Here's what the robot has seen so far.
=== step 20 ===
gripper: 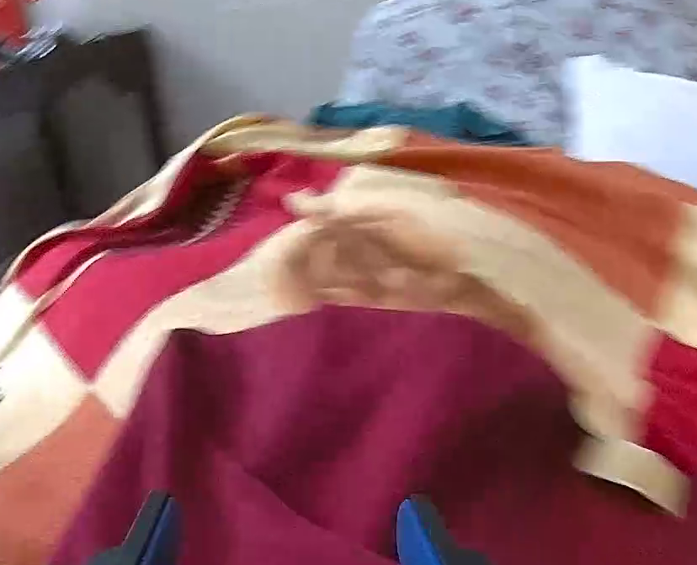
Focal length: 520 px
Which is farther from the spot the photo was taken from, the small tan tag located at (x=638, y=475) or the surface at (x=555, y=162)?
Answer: I'd go with the surface at (x=555, y=162).
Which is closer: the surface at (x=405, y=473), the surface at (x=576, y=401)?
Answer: Looks like the surface at (x=405, y=473).
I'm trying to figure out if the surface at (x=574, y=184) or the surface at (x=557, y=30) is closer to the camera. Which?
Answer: The surface at (x=574, y=184), it seems.
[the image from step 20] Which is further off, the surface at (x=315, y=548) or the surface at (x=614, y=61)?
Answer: I think the surface at (x=614, y=61).
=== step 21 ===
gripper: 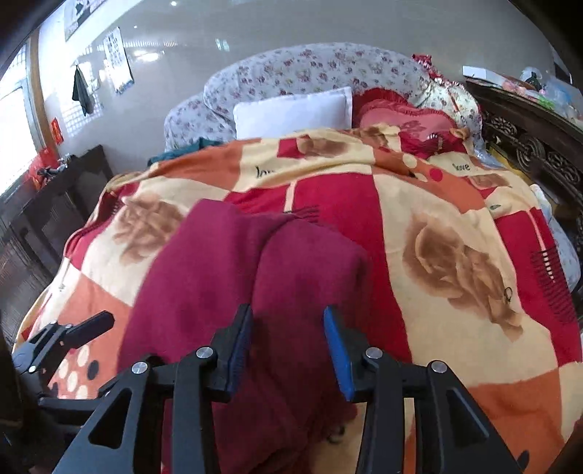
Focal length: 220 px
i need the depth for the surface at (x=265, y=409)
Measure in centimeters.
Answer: The depth is 9.2 cm.
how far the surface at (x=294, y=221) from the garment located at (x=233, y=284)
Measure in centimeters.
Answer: Roughly 7.3 cm in a straight line.
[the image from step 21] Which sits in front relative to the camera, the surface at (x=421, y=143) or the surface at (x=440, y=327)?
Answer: The surface at (x=440, y=327) is in front.
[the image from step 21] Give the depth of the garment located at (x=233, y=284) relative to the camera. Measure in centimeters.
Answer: About 13.7 cm from the camera.
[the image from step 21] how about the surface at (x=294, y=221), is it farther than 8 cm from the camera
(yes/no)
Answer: Yes
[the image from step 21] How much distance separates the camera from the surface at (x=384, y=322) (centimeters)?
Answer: It's about 16.7 cm away.
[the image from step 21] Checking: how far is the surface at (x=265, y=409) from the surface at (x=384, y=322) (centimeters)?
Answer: That's roughly 12.1 cm.
